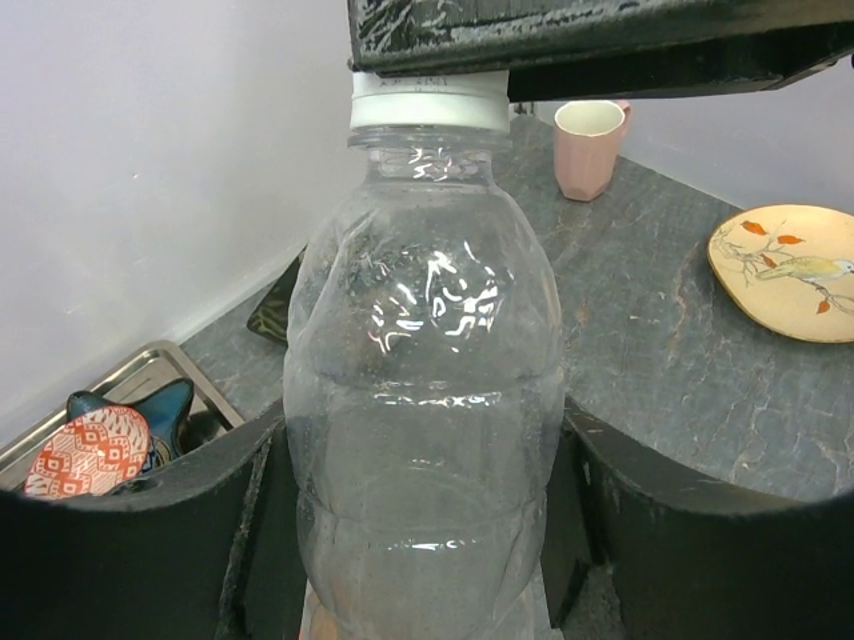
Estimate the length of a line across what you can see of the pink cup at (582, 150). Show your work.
True span ≈ 7.7 cm
Edges: (554, 150), (618, 150)
Span in pixels = 618 - 554 = 64 px
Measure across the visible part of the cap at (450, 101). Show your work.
True span ≈ 2.8 cm
Edges: (352, 101), (507, 101)
Span in pixels = 507 - 352 = 155 px
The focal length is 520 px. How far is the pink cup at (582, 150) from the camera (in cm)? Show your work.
Distance = focal length * true span / span in pixels = 520 * 7.7 / 64 = 62.6 cm
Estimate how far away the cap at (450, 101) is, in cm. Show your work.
Distance = focal length * true span / span in pixels = 520 * 2.8 / 155 = 9.4 cm
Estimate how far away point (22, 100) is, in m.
0.453
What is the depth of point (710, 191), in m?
0.702
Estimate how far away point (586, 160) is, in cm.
64.3
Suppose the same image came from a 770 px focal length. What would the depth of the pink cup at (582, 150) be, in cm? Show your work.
Distance = focal length * true span / span in pixels = 770 * 7.7 / 64 = 92.6 cm
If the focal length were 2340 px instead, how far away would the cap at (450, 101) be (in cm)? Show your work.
Distance = focal length * true span / span in pixels = 2340 * 2.8 / 155 = 42.3 cm
